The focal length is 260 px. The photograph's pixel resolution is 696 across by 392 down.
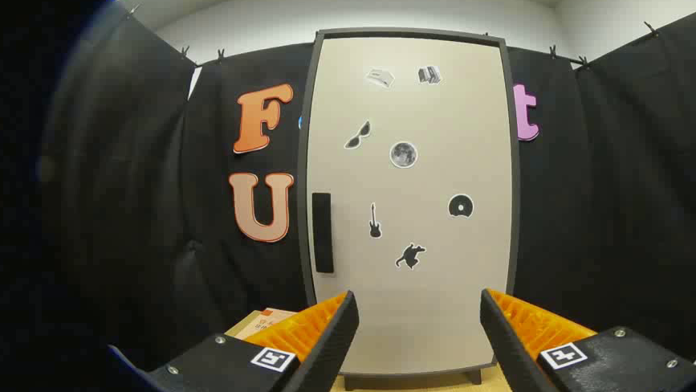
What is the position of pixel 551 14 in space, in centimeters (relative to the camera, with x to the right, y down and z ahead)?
(147.9, -171.4, 112.1)

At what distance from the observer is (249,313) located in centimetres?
103.7

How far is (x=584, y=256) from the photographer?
2.566ft

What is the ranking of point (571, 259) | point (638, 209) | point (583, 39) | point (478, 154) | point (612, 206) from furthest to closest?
1. point (583, 39)
2. point (571, 259)
3. point (612, 206)
4. point (638, 209)
5. point (478, 154)

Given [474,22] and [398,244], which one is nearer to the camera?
[398,244]

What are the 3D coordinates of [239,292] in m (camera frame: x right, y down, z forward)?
(-0.516, 0.486, 1.048)

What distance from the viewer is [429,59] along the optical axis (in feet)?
1.326

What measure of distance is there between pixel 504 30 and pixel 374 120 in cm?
163.4

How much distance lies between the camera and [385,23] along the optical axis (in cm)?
122.0

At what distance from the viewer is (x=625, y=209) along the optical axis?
1.948 feet

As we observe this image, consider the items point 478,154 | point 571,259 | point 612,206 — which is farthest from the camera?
point 571,259

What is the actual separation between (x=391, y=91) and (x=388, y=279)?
364mm

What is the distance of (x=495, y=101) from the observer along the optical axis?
1.268ft

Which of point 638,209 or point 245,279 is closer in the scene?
point 638,209

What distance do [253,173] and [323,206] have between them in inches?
28.47

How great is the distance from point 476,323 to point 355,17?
5.644ft

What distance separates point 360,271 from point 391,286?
6.0cm

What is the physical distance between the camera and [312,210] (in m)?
0.406

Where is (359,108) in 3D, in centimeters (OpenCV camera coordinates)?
(1.3, -16.6, 42.0)

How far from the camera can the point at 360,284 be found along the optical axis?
0.426 m

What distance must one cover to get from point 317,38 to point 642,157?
117.4cm

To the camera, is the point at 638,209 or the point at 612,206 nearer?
the point at 638,209

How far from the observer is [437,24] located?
1201 mm
